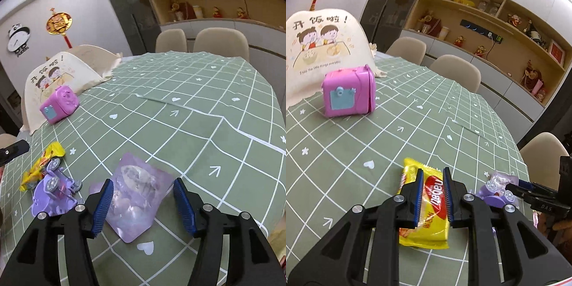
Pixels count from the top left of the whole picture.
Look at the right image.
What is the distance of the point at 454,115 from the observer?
372 mm

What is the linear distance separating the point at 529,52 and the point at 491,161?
1478 millimetres

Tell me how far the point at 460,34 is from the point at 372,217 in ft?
5.437

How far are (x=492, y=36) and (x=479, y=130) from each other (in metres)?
1.336

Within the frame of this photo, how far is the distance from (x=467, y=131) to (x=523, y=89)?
107.2 cm

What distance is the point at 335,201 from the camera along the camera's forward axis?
0.397ft

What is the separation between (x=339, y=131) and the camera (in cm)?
18.7

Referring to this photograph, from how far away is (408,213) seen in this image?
69 mm

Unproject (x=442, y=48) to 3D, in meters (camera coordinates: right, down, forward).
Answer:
(0.121, -0.904, 1.057)

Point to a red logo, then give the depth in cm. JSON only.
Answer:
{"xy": [436, 196], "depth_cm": 14.4}

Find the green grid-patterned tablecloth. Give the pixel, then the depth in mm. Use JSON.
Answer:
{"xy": [346, 141], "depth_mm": 183}

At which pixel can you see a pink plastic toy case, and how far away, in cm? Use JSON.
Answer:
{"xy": [349, 91], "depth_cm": 17.7}

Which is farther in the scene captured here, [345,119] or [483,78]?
[483,78]

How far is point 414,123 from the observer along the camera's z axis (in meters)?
0.276

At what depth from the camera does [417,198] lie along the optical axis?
81 millimetres

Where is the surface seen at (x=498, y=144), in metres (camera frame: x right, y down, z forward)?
(0.200, 0.004, 0.358)

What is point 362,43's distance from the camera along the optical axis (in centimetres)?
28.1

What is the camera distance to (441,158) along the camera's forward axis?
0.237 m

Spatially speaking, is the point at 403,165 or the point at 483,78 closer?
the point at 403,165

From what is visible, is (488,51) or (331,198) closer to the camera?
(331,198)
